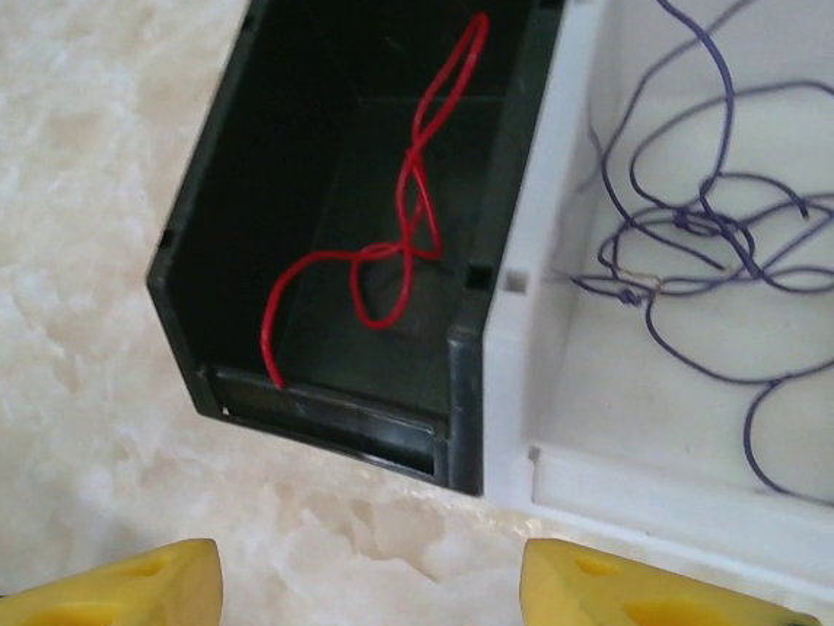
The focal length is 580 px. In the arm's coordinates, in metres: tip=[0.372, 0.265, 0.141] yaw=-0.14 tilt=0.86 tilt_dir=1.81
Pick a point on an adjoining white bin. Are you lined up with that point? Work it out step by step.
Adjoining white bin: pixel (630, 491)
Going straight down, the gripper lands at: (510, 557)
Gap right in the picture ≈ 0.042 m
Gap up in the picture ≈ 0.017 m
Picture right, in the arm's axes = (cos(yaw), sin(yaw)) = (cos(-0.14), sin(-0.14)) = (0.990, -0.140)
Picture up, in the arm's axes = (-sin(yaw), cos(yaw)) = (0.140, 0.990)
Move = gap right × picture right + gap up × picture up = 0.042 × (0.990, -0.140) + 0.017 × (0.140, 0.990) = (0.044, 0.011) m
Goal = tip + move = (0.372, 0.265) + (0.044, 0.011) = (0.416, 0.276) m
Length of the move = √(0.044² + 0.011²) = 0.045 m
Lined up (within 0.02 m)? 0.045 ≥ 0.02, so no
